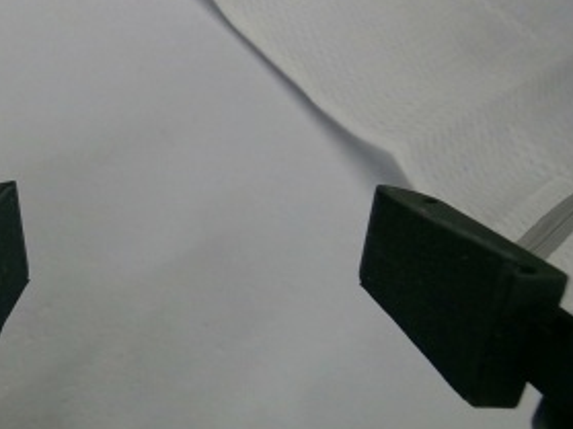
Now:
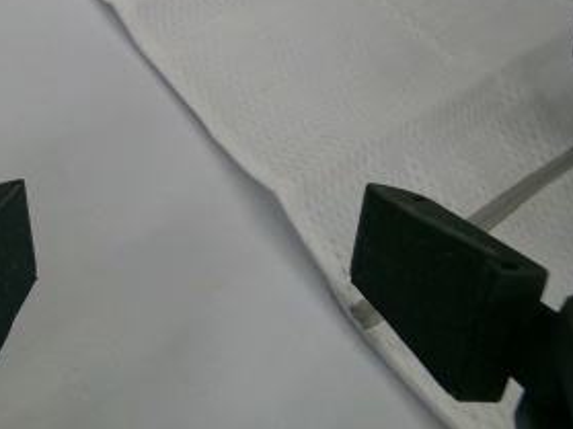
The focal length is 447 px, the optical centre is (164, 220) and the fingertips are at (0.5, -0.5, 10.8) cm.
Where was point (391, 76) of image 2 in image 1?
[480, 52]
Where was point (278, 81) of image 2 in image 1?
[369, 53]
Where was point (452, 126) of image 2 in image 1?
[551, 98]
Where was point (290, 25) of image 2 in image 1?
[372, 4]
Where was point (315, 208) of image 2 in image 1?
[429, 171]
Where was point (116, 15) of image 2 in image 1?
out of view
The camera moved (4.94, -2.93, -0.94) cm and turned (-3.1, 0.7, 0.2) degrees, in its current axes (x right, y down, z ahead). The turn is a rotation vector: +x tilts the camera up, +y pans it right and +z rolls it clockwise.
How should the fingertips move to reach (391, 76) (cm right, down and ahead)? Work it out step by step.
Same point in image 1: (480, 52)
Lens distortion: small
Corrected for the turn = (480, 52) rotated by (3.1, -0.7, -0.2) degrees = (478, 24)
Parallax in x = 478 − 391 = 87 px
Pixels from centre = 478 − 164 = 314 px
Depth = (focal length × move right − pixels from centre × move ahead) / parallax = (447 × 4.94 − 314 × (-0.94)) / 87 = (2208.18 − (-295.16)) / 87 = 2503.34 / 87 = 28.8 cm
Right of the camera = (x − centre x) × depth / focal length = (391 − 164) × 28.8 / 447 = 14.6 cm
Down from the camera = (y − centre y) × depth / focal length = (76 − 220) × 28.8 / 447 = -9.3 cm
From the fingertips = (right, down, depth) − fingertips = (14.6, -9.3, 28.8) − (0.5, -0.5, 10.8) = (14.1, -8.8, 18.0) cm
Would the fingertips close on that exact spot? no
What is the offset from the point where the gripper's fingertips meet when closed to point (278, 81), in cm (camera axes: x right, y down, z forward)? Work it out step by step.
Same point in image 1: (369, 53)
Lens distortion: small
Corrected for the turn = (369, 53) rotated by (3.1, -0.7, -0.2) degrees = (366, 25)
Parallax in x = 366 − 278 = 88 px
Pixels from centre = 366 − 164 = 202 px
Depth = (focal length × move right − pixels from centre × move ahead) / parallax = (447 × 4.94 − 202 × (-0.94)) / 88 = (2208.18 − (-189.88)) / 88 = 2398.06 / 88 = 27.3 cm
Right of the camera = (x − centre x) × depth / focal length = (278 − 164) × 27.3 / 447 = 7.0 cm
Down from the camera = (y − centre y) × depth / focal length = (81 − 220) × 27.3 / 447 = -8.5 cm
From the fingertips = (right, down, depth) − fingertips = (7.0, -8.5, 27.3) − (0.5, -0.5, 10.8) = (6.5, -8.0, 16.5) cm
Would the fingertips close on that exact spot? no
